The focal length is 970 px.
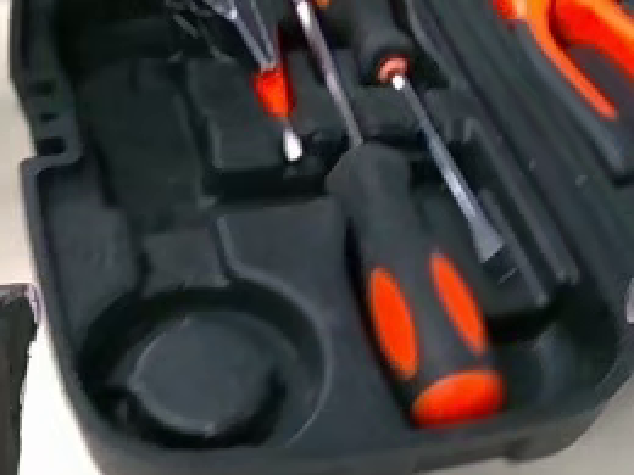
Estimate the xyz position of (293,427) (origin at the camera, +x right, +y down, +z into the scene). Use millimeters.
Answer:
(-5, 44, 222)

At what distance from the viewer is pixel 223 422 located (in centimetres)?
21.9

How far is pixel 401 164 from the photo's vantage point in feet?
0.900

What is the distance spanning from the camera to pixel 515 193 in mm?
274

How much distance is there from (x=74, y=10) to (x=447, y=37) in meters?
0.124

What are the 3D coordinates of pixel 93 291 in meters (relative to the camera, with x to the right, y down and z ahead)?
(-0.055, 0.013, 0.238)

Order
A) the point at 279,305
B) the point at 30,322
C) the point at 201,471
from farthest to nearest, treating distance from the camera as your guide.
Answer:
the point at 279,305, the point at 201,471, the point at 30,322

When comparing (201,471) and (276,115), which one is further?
(276,115)

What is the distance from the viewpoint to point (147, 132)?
292mm

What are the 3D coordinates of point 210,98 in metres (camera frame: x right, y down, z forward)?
(-0.032, -0.042, 0.294)

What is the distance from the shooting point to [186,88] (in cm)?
30.2

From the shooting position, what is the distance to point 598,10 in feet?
1.082

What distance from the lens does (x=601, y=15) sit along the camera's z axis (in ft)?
1.079

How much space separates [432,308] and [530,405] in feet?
0.113

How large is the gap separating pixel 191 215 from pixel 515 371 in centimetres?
9.8

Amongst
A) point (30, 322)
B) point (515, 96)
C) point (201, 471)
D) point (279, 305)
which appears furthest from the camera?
point (515, 96)

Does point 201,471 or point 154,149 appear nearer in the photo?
point 201,471

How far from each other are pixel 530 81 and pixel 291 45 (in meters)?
0.078

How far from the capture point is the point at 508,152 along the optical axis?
11.22 inches

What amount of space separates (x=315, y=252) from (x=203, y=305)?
32 millimetres

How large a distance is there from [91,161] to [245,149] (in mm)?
44

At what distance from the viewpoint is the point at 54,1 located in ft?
1.033

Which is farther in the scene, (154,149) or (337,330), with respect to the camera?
(154,149)
